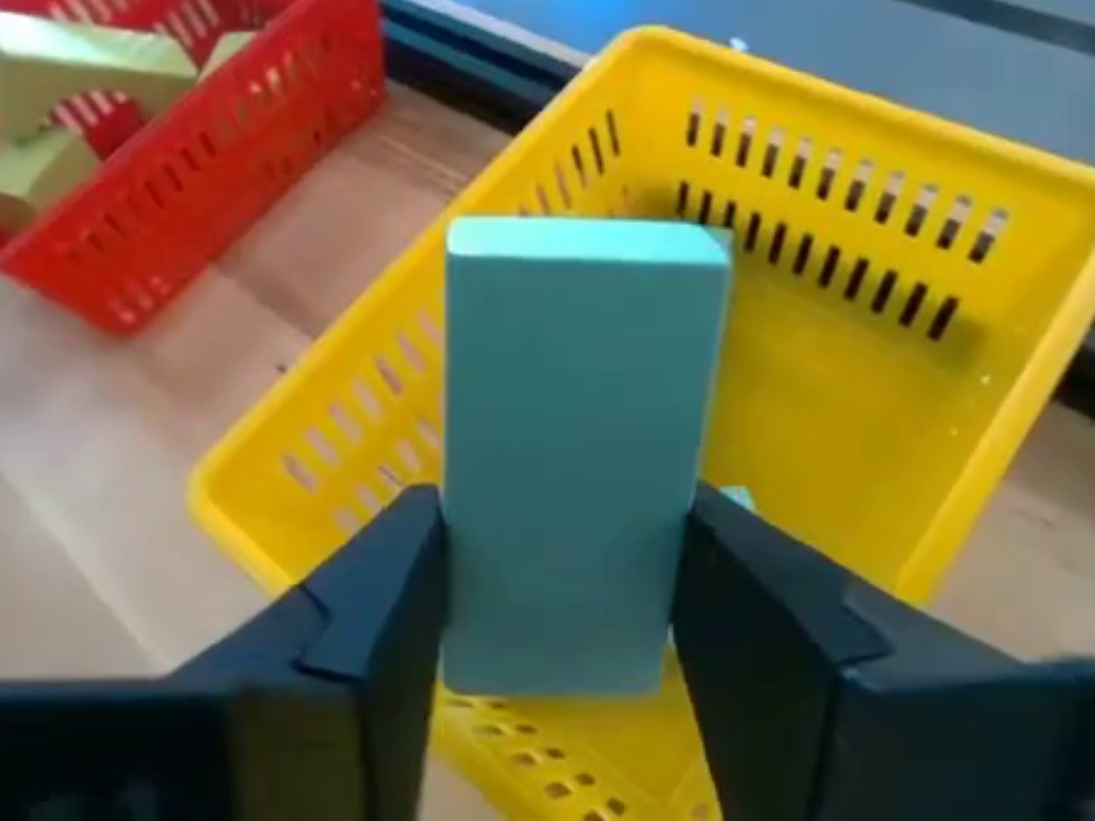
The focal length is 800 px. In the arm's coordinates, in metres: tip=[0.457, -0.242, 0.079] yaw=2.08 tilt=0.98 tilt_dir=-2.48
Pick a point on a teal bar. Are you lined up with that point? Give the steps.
Teal bar: at (585, 403)
Going straight down, the gripper lands at: (556, 516)
Error right in the image ≈ 0.007 m
Error up in the image ≈ 0.001 m
Image right, in the arm's axes = (cos(yaw), sin(yaw)) = (cos(2.08), sin(2.08)) = (-0.487, 0.873)
Image up, in the arm's axes = (-sin(yaw), cos(yaw)) = (-0.873, -0.487)
Move = error right · image right + error up · image up = 0.007 · (-0.487, 0.873) + 0.001 · (-0.873, -0.487) = (-0.004, 0.006) m
New position = tip + move = (0.457, -0.242) + (-0.004, 0.006) = (0.453, -0.236) m
Length of the move = √((-0.004)² + 0.006²) = 0.007 m
Lined up (within 0.02 m)? 0.007 < 0.02, so yes
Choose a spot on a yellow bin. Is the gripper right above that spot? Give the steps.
Yellow bin: at (958, 255)
Going straight down, the gripper lands at: (556, 516)
Error right in the image ≈ 0.085 m
Error up in the image ≈ 0.073 m
Image right, in the arm's axes = (cos(yaw), sin(yaw)) = (cos(2.08), sin(2.08)) = (-0.487, 0.873)
Image up, in the arm's axes = (-sin(yaw), cos(yaw)) = (-0.873, -0.487)
Move = error right · image right + error up · image up = 0.085 · (-0.487, 0.873) + 0.073 · (-0.873, -0.487) = (-0.105, 0.039) m
New position = tip + move = (0.457, -0.242) + (-0.105, 0.039) = (0.352, -0.203) m
Length of the move = √((-0.105)² + 0.039²) = 0.112 m
Lined up (within 0.02 m)? 0.112 ≥ 0.02, so no
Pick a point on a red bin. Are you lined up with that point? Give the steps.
Red bin: at (208, 117)
Going straight down, the gripper lands at: (556, 516)
Error right in the image ≈ -0.094 m
Error up in the image ≈ 0.141 m
Image right, in the arm's axes = (cos(yaw), sin(yaw)) = (cos(2.08), sin(2.08)) = (-0.487, 0.873)
Image up, in the arm's axes = (-sin(yaw), cos(yaw)) = (-0.873, -0.487)
Move = error right · image right + error up · image up = -0.094 · (-0.487, 0.873) + 0.141 · (-0.873, -0.487) = (-0.077, -0.151) m
New position = tip + move = (0.457, -0.242) + (-0.077, -0.151) = (0.380, -0.393) m
Length of the move = √((-0.077)² + (-0.151)²) = 0.169 m
Lined up (within 0.02 m)? 0.169 ≥ 0.02, so no
